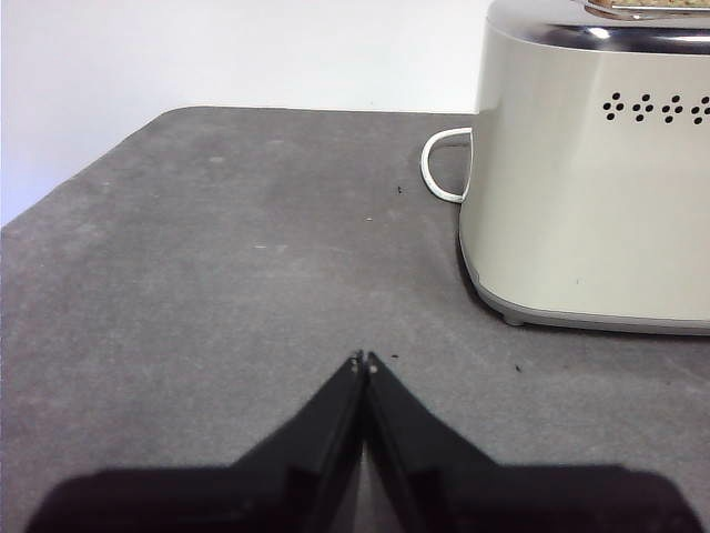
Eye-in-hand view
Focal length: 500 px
<question>Which of the two, pixel (432, 213) or pixel (64, 149), is further from the camera?</question>
<answer>Probably pixel (64, 149).</answer>
<question>Is pixel (285, 267) out past 200 mm from the camera?</question>
<answer>yes</answer>
<question>How far back from the lens is pixel (595, 353)?</question>
<answer>309 mm, roughly.</answer>
<question>In this picture, how far from the camera is pixel (601, 250)?</question>
<answer>It's roughly 279 mm from the lens.</answer>
<question>Which is nearer in depth, pixel (381, 60) or pixel (179, 331)?</question>
<answer>Pixel (179, 331) is in front.</answer>
<question>Estimate, in the real 3D scene, the distance from pixel (64, 149) to pixel (179, 331).</question>
<answer>That's roughly 609 mm.</answer>
